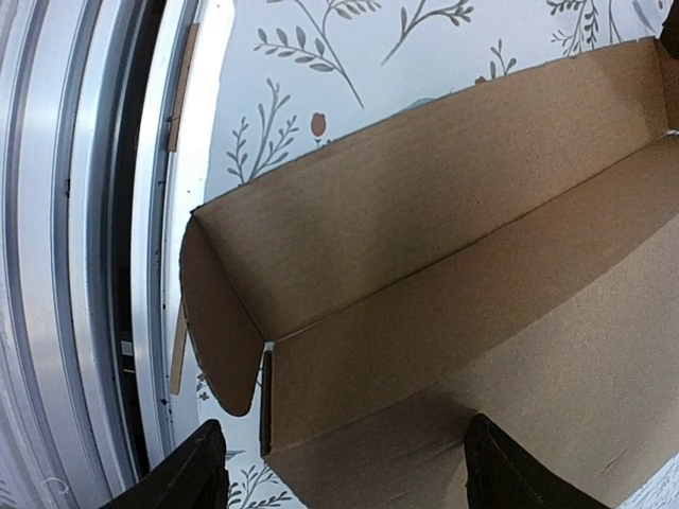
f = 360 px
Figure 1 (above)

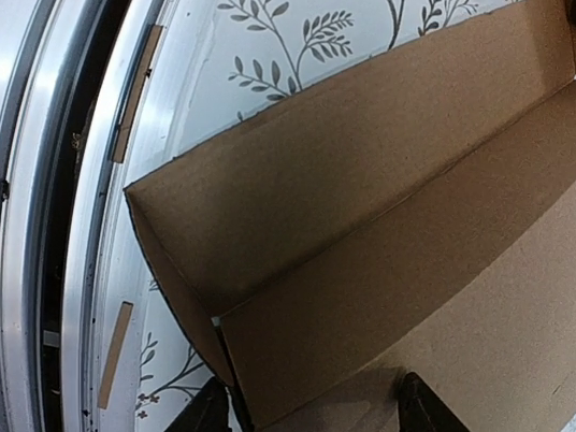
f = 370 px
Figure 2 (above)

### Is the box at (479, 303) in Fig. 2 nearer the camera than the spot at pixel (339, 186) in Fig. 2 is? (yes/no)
Yes.

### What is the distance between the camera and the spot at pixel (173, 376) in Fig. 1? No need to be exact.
16 centimetres.

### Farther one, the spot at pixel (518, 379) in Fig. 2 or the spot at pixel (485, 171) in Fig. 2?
The spot at pixel (485, 171) in Fig. 2.

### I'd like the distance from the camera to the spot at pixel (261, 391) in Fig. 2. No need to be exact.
10 centimetres.

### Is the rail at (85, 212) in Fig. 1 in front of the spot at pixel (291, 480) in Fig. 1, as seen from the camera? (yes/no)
No.

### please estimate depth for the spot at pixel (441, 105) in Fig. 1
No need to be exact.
13 centimetres.

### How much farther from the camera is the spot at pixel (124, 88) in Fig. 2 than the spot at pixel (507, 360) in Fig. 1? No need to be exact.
4 centimetres.

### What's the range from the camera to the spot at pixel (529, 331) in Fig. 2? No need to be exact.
11 centimetres.

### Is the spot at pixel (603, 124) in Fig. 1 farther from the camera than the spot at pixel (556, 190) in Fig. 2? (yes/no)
Yes.

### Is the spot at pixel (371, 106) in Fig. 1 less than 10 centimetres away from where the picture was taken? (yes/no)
No.

